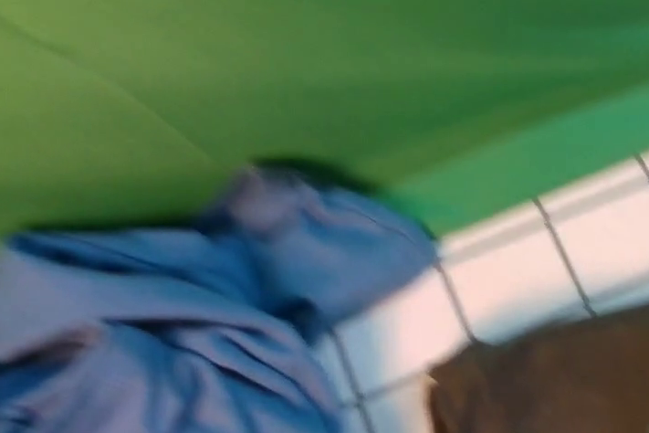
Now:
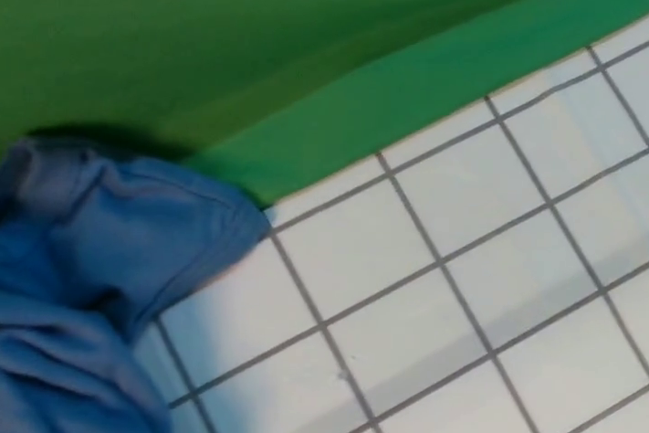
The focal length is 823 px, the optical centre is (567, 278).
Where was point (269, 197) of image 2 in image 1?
[439, 230]
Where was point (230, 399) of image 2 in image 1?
[389, 410]
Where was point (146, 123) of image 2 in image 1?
[349, 159]
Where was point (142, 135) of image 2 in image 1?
[343, 168]
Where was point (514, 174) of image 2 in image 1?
out of view
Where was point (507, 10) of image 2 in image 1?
out of view
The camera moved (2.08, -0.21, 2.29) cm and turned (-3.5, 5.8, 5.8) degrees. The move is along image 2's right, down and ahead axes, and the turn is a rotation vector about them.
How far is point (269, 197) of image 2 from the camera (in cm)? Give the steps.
In image 1: (439, 230)
Lens distortion: small
With the camera's turn undone = (439, 230) rotated by (3.5, -5.8, -5.8) degrees = (344, 196)
Disparity in x = 344 - 269 = 75 px
Pixels from centre = 344 - 567 = -223 px
Depth = (focal length · move right - pixels from centre · move ahead) / disparity = (823 · 2.08 - (-223) · 2.29) / 75 = (1711.84 - (-510.67)) / 75 = 2222.51 / 75 = 29.6 cm
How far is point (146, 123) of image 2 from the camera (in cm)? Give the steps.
In image 1: (349, 159)
Lens distortion: small
With the camera's turn undone = (349, 159) rotated by (3.5, -5.8, -5.8) degrees = (240, 130)
Disparity in x = 240 - 146 = 94 px
Pixels from centre = 240 - 567 = -327 px
Depth = (focal length · move right - pixels from centre · move ahead) / disparity = (823 · 2.08 - (-327) · 2.29) / 94 = (1711.84 - (-748.83)) / 94 = 2460.67 / 94 = 26.2 cm
